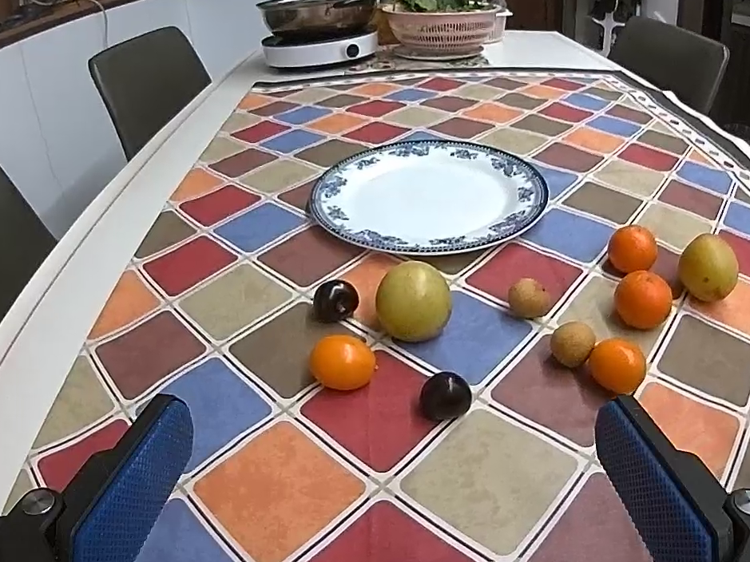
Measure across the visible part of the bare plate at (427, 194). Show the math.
Physical span ≈ 22.0 cm
Edge pixels: (310, 197), (549, 197)
Span in the image = 549 − 310 = 239 px
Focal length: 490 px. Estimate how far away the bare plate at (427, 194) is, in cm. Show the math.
Depth = focal length × physical span / span in the image = 490 × 22.0 / 239 = 45.1 cm
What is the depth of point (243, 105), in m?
0.778
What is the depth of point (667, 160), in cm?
52.4
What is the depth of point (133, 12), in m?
1.378
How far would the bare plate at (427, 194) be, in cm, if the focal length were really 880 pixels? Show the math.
Depth = focal length × physical span / span in the image = 880 × 22.0 / 239 = 81.0 cm
